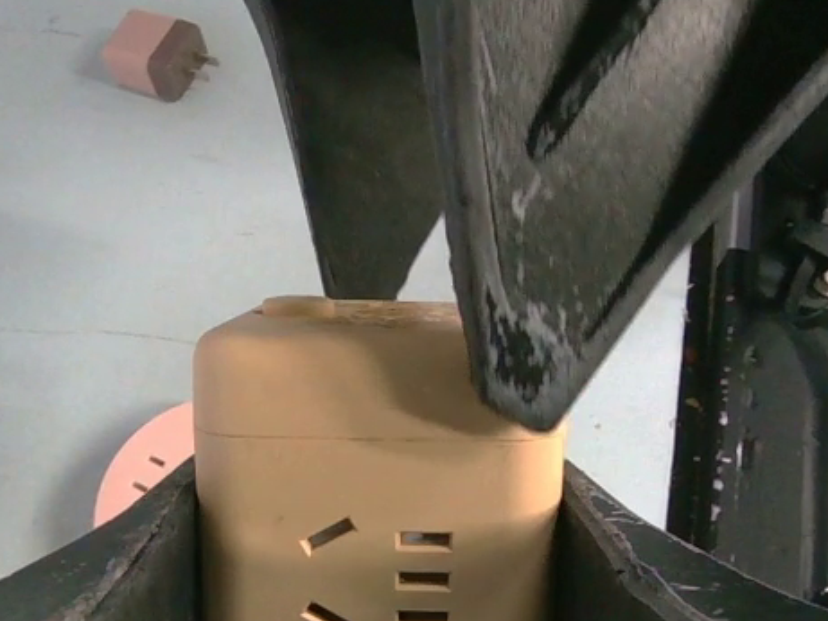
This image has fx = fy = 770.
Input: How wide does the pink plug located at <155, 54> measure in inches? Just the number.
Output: 2.1
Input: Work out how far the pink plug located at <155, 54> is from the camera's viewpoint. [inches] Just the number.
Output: 16.8
